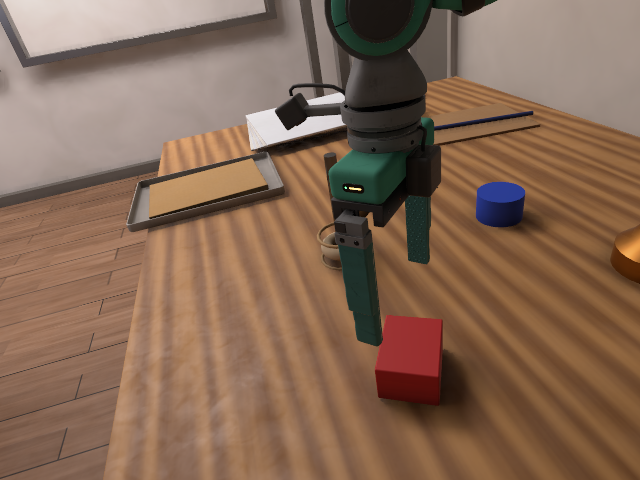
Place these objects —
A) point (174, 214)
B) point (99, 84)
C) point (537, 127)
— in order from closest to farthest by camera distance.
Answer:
point (174, 214) → point (537, 127) → point (99, 84)

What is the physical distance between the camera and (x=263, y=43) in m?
3.267

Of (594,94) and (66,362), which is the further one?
(66,362)

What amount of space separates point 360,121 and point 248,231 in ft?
1.913

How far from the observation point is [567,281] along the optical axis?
62.4 cm

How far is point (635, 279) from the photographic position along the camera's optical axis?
1.972 feet

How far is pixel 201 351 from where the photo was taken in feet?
2.026

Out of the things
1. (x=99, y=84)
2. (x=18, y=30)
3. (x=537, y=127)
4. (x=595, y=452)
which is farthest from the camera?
(x=99, y=84)

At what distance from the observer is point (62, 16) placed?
9.226ft

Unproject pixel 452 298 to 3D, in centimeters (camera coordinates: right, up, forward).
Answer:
(19.3, -8.5, 63.1)

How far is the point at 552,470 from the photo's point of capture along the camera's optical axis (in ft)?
1.352

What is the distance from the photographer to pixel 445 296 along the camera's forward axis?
0.637m

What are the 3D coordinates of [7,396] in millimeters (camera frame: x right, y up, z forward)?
(-1174, -588, 1623)

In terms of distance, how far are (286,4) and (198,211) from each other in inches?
108.78

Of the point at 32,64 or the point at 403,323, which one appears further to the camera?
the point at 32,64

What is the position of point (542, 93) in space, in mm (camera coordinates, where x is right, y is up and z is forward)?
(784, 516, 1522)

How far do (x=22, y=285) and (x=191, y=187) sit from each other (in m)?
1.771

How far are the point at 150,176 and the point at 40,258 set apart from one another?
1.090 m

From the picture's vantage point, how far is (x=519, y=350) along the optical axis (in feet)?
1.755

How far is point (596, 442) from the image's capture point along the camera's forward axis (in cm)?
42.8

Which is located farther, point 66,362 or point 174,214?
point 66,362

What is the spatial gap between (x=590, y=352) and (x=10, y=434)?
175.7cm

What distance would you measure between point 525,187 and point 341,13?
702 millimetres
